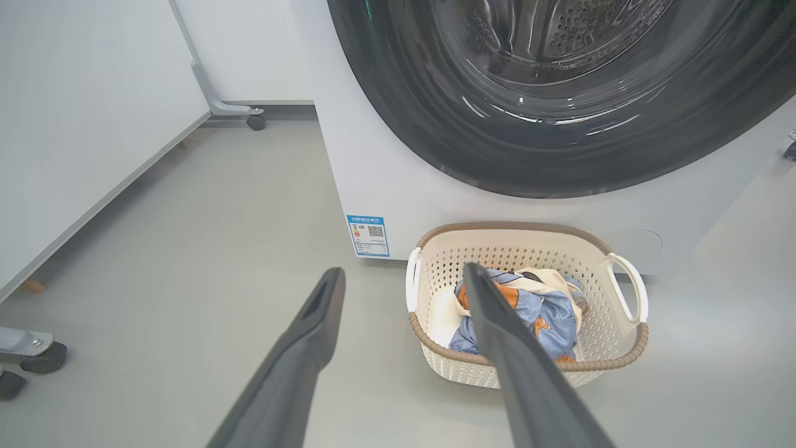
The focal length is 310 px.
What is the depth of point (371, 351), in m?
0.505
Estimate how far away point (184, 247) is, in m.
0.702
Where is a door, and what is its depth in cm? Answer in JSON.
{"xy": [497, 142], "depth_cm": 37.1}
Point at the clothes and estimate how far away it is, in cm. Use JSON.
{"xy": [548, 317], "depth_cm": 42.4}
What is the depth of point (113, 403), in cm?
46.7
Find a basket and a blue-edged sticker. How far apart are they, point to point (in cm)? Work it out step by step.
Basket: at (529, 256), depth ≈ 51.1 cm
Blue-edged sticker: at (368, 236), depth ≈ 56.4 cm
Gap in the image plane ≈ 27.6 cm
Depth gap = 56.4 - 51.1 = 5.3 cm
Distance = sqrt(gap in the image plane^2 + depth gap^2) = sqrt(27.6^2 + 5.3^2) = 28.1 cm
